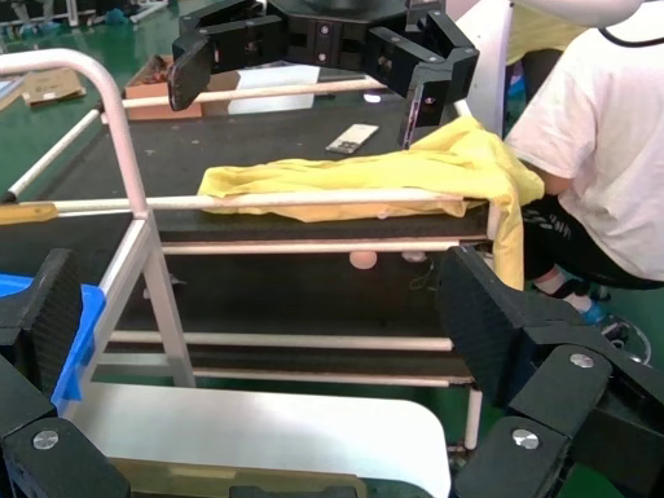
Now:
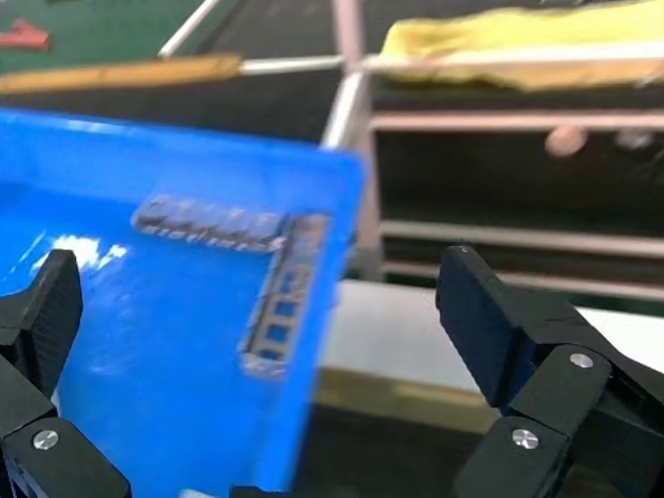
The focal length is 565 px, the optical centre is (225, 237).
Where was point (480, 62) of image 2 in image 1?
[266, 202]
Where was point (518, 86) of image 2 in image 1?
[297, 219]
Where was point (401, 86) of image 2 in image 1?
[215, 218]
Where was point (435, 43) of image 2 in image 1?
[235, 186]
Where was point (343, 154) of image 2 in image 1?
[90, 289]
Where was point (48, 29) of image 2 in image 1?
out of view
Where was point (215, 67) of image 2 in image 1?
[36, 211]
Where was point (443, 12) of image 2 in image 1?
[250, 159]
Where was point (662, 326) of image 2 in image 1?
[374, 405]
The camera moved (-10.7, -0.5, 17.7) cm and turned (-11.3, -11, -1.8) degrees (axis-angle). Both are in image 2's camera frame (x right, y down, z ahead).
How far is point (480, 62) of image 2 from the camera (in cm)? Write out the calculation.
Match in image 1: (266, 202)
Lens distortion: small
Corrected for the turn = (266, 202) rotated by (11.3, 11, 1.8) degrees = (385, 87)
Shift in x = 385 - 480 = -95 px
Pixels from centre = 385 - 225 = 160 px
Depth = (focal length * move right - pixels from centre * move ahead) / shift = (565 * (-10.7) - 160 * 17.7) / (-95) = (-6045.5 - 2832) / (-95) = -8877.5 / (-95) = 93.4 cm
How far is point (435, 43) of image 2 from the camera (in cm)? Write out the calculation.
Match in image 1: (235, 186)
Lens distortion: small
Corrected for the turn = (235, 186) rotated by (11.3, 11, 1.8) degrees = (352, 69)
Shift in x = 352 - 435 = -83 px
Pixels from centre = 352 - 225 = 127 px
Depth = (focal length * move right - pixels from centre * move ahead) / shift = (565 * (-10.7) - 127 * 17.7) / (-83) = (-6045.5 - 2247.9) / (-83) = -8293.4 / (-83) = 99.9 cm
